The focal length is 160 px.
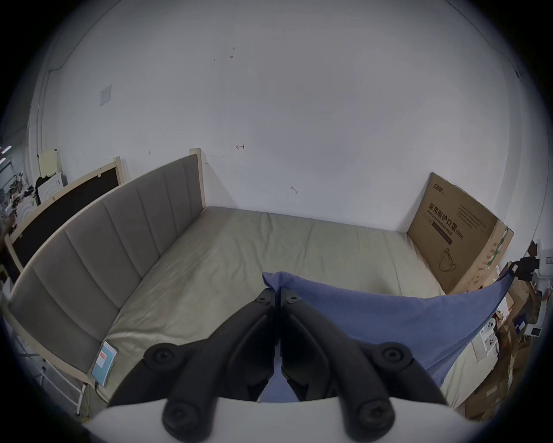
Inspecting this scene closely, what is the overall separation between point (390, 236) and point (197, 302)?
1150 millimetres

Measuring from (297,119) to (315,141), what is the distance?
0.155 metres

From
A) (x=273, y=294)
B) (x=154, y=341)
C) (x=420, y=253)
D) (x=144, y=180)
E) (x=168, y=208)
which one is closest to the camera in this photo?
(x=273, y=294)

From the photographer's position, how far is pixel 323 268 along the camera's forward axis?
0.666 meters

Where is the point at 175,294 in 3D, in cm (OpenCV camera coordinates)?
(-36.6, 26.0, 48.2)

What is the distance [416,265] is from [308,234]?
67.7 centimetres

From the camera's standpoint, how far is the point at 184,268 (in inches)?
23.22

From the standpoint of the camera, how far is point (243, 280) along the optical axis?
0.581m

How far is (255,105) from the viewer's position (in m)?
0.725

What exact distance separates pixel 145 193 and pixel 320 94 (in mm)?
931

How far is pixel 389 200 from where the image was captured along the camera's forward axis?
2.992ft

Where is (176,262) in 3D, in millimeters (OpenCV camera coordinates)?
(-432, 172, 612)

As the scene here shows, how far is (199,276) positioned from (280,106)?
35.02 inches

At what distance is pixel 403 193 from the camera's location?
869 millimetres

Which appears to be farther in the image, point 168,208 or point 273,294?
point 168,208

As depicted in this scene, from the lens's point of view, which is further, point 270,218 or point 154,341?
point 270,218

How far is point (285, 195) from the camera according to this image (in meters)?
0.984

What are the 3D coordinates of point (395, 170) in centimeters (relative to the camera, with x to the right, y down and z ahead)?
(73.2, -31.6, 80.7)

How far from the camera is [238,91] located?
0.687 m

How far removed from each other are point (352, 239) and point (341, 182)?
13.31 inches

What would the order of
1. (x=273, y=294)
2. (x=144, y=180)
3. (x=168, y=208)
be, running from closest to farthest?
(x=273, y=294) → (x=144, y=180) → (x=168, y=208)

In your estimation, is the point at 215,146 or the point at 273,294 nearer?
the point at 273,294

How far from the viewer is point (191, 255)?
654 mm
